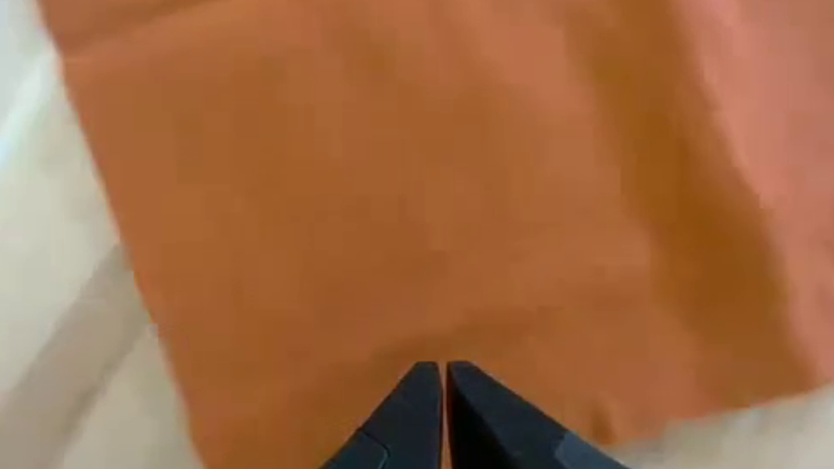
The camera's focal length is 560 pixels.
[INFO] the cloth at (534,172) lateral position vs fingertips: 2.3 cm right
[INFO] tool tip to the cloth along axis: 2.2 cm
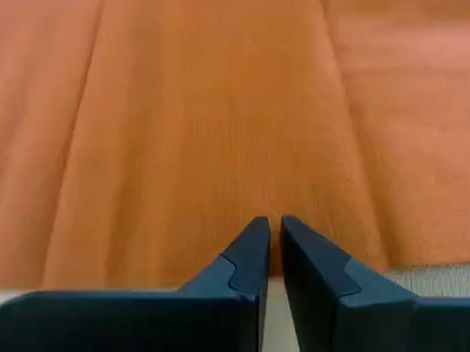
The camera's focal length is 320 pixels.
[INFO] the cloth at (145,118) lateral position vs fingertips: 5.3 cm left
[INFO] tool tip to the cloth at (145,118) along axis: 4.0 cm
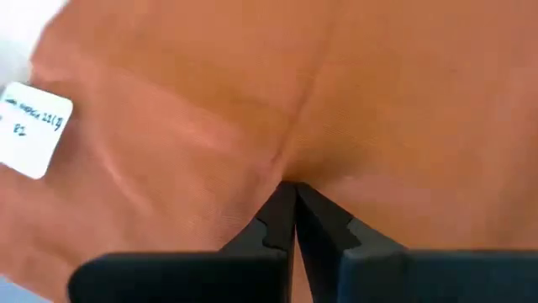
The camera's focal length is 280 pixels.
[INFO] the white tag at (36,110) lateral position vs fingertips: 10.6 cm left
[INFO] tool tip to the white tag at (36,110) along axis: 1.5 cm
